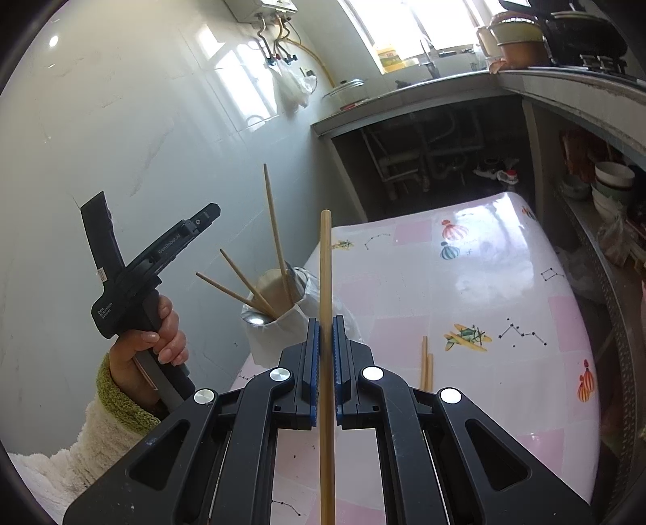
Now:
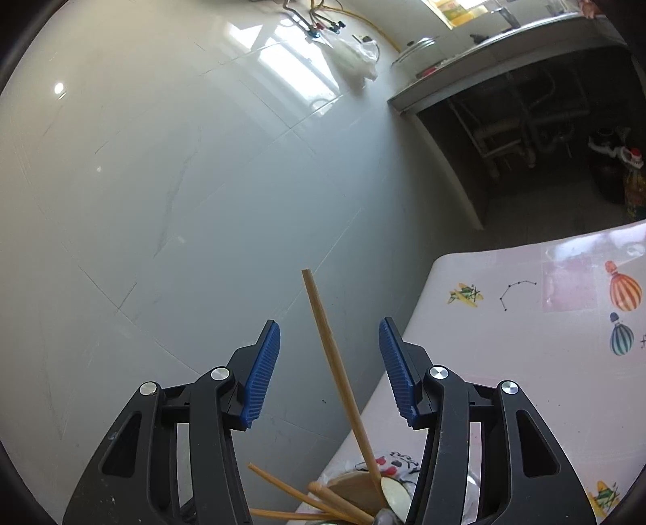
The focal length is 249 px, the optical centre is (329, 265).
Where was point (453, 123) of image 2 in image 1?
[362, 150]
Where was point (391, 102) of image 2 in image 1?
[313, 126]
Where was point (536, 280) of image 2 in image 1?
[390, 233]
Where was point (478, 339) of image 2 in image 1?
[348, 265]
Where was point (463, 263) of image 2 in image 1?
[343, 231]
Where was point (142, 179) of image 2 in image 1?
[133, 140]
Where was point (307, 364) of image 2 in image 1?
[224, 306]
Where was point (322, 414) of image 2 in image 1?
[235, 357]
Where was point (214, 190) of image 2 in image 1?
[180, 162]
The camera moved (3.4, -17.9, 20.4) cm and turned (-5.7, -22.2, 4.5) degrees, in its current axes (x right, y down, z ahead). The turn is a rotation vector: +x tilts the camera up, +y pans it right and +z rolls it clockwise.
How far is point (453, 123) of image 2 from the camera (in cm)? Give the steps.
In image 1: (362, 150)
Lens distortion: too large to triangulate
Estimated depth ≈ 101.5 cm
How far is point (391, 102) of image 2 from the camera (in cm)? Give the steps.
In image 1: (313, 126)
Lens distortion: too large to triangulate
Estimated depth ≈ 81.2 cm
